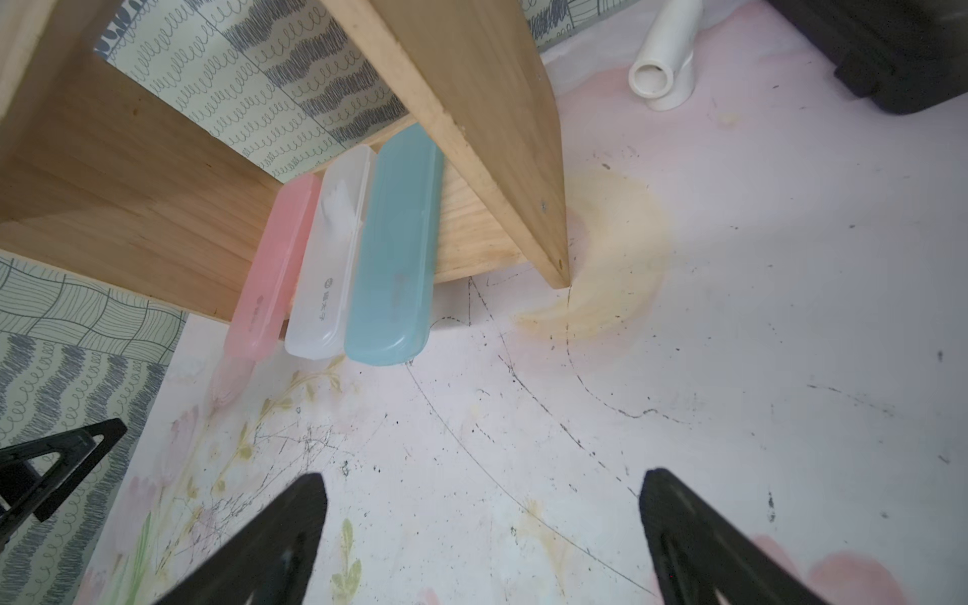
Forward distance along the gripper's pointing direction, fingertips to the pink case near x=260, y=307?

Approx. 25.7 centimeters.

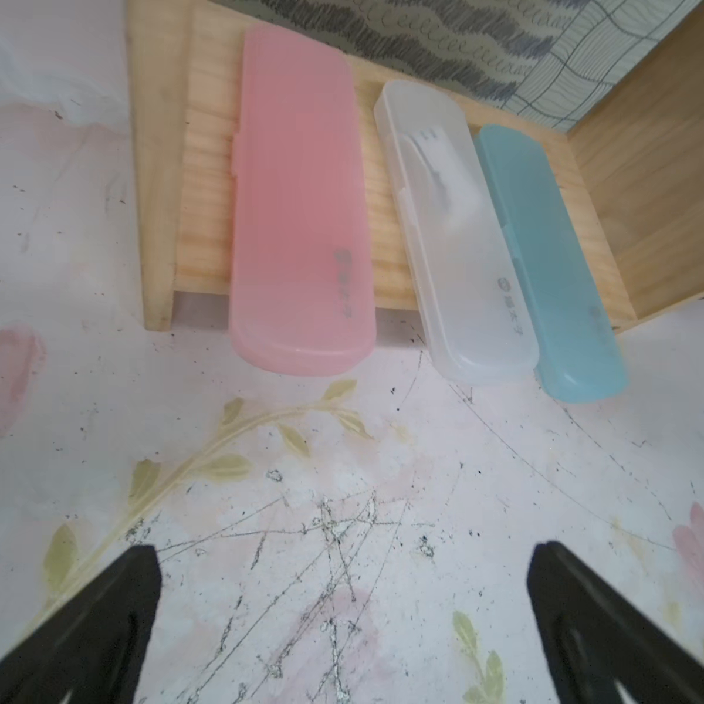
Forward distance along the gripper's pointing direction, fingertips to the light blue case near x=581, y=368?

Approx. 16.6 centimeters.

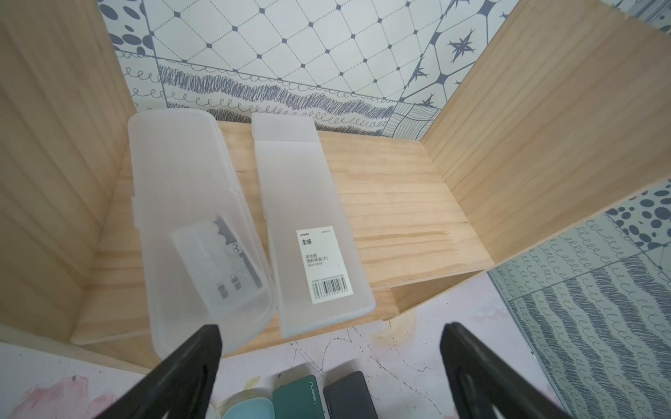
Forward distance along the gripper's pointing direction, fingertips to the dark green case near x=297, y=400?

Approx. 13.0 centimeters.

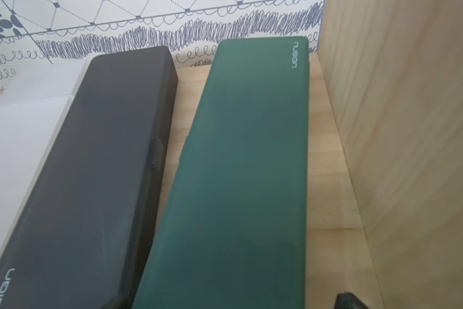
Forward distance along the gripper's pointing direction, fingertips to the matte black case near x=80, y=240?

Approx. 2.9 centimeters.

